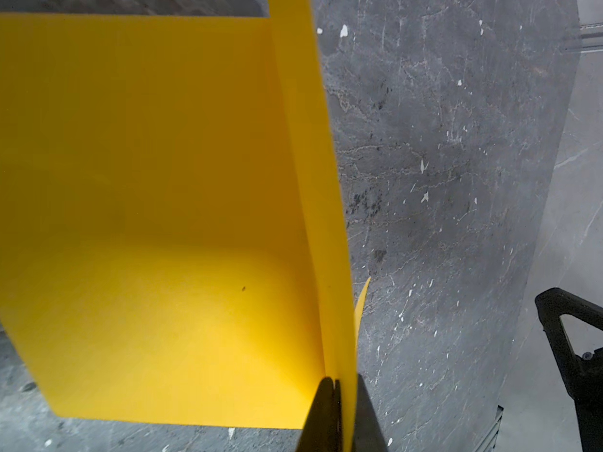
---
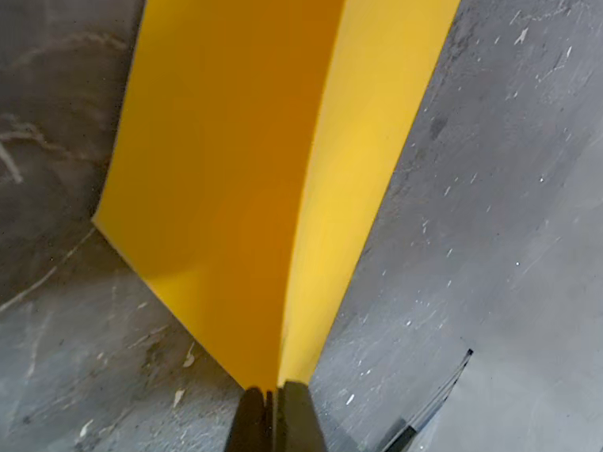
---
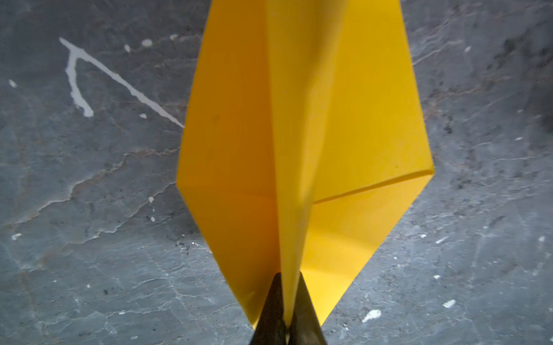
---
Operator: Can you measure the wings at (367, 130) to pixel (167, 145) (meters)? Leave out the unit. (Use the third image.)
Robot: 0.079
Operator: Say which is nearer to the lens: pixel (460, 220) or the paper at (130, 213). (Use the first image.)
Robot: paper at (130, 213)
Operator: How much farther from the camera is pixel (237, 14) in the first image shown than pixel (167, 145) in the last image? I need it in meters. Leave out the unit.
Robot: 0.024
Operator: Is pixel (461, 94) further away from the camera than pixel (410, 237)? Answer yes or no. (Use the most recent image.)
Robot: no
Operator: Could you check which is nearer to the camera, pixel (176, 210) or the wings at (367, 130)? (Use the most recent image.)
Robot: wings at (367, 130)
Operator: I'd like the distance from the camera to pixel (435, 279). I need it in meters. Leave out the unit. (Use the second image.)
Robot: 0.340
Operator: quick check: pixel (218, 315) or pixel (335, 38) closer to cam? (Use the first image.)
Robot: pixel (218, 315)
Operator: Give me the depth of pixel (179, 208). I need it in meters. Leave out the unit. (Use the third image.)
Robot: 0.103
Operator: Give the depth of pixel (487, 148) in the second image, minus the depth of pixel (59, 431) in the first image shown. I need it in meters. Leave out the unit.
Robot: 0.162
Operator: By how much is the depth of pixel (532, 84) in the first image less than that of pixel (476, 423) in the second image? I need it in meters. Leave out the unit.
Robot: 0.461
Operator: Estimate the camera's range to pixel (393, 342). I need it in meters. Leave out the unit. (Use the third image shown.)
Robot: 0.148
